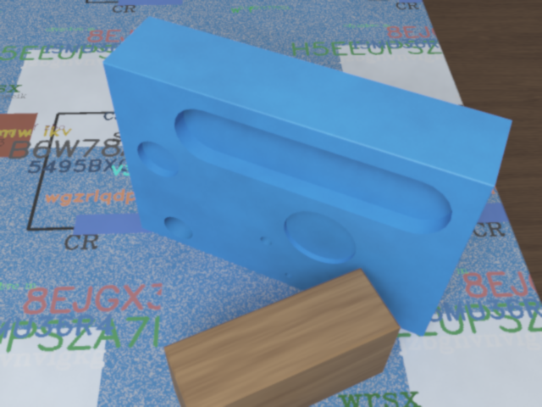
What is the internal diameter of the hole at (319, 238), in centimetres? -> 4 centimeters
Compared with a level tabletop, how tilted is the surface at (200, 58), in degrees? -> 0°
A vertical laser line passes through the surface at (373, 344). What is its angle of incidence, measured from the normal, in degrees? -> 90°
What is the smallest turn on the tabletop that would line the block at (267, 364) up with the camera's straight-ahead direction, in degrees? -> 63°
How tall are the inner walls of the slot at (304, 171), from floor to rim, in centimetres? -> 1 centimeter
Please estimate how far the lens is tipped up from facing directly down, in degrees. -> 40°
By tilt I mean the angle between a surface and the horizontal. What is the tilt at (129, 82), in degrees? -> 90°
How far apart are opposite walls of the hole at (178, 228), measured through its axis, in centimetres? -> 2 centimeters
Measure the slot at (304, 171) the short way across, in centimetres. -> 4 centimeters
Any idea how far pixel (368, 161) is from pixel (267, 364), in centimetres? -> 11 centimeters
